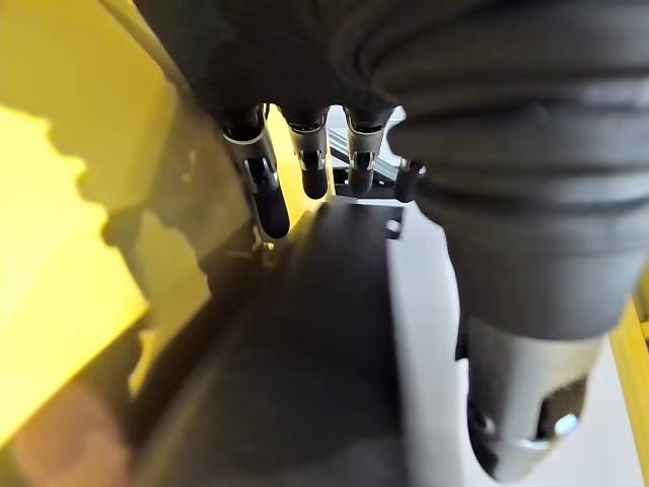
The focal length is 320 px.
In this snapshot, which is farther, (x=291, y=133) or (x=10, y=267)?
(x=291, y=133)

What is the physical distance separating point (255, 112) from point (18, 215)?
0.210 feet

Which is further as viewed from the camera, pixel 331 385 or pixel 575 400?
pixel 331 385

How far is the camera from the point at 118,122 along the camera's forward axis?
0.270 ft

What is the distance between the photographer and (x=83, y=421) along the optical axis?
8.3 centimetres

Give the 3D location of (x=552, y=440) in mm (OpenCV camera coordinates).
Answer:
(48, 39, 70)

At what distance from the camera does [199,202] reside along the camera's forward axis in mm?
118

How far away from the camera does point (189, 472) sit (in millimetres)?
78

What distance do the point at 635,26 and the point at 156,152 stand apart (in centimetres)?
10.5

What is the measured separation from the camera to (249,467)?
82mm

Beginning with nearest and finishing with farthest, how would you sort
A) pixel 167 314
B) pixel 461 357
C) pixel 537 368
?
1. pixel 537 368
2. pixel 461 357
3. pixel 167 314

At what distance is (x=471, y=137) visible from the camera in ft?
0.156

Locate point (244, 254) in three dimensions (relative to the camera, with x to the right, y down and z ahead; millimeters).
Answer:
(-40, -4, 147)

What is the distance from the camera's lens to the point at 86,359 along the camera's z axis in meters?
0.085

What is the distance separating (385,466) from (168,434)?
2.26 inches

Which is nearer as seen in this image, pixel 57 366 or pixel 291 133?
pixel 57 366

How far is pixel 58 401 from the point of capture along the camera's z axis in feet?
0.251

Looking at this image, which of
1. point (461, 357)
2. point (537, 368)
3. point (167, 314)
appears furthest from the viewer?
point (167, 314)

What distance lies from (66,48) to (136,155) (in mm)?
26

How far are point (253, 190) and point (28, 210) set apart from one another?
2.97 inches

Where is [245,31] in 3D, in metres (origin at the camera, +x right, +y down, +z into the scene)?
(-0.018, -0.047, 0.065)

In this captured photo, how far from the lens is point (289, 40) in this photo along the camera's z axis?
0.214 ft

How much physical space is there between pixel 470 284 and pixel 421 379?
2.60 inches
